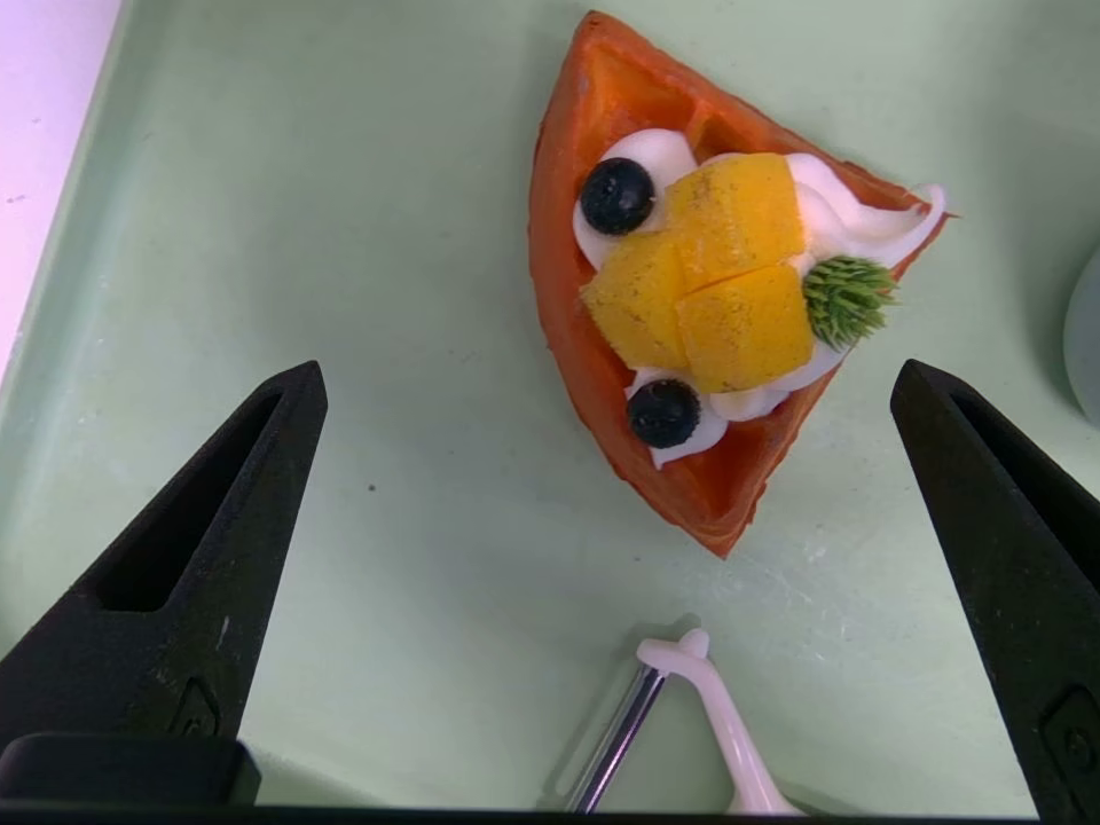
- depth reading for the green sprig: 122 millimetres.
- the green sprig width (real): 15 millimetres.
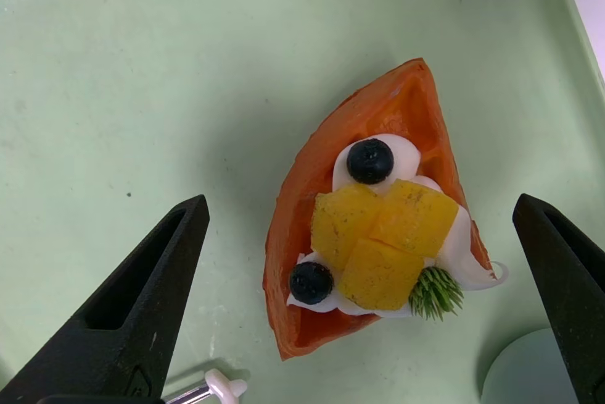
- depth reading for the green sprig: 114 millimetres.
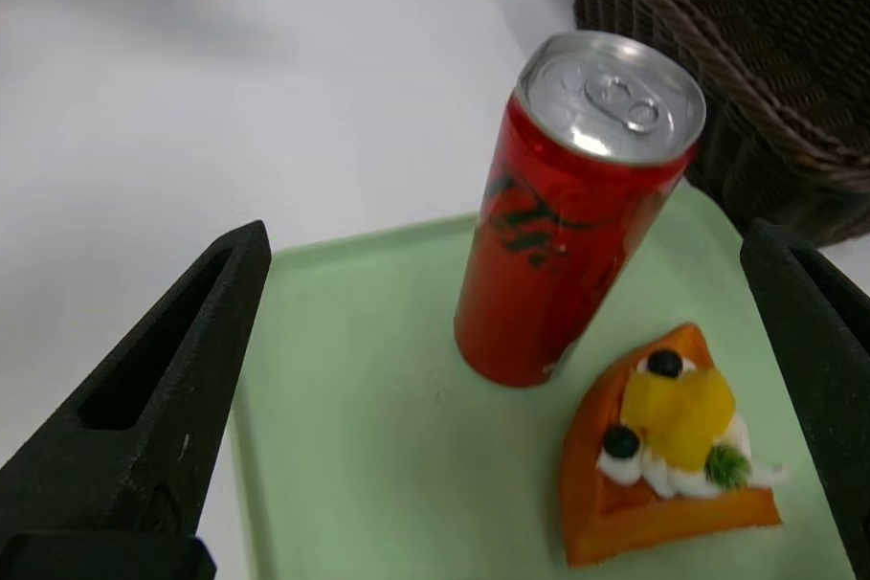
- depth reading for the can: 172 millimetres.
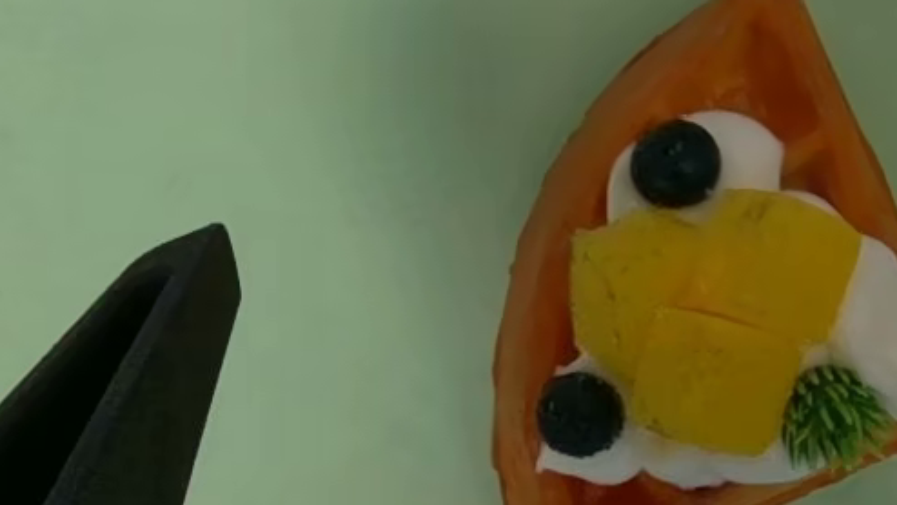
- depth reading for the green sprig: 166 millimetres.
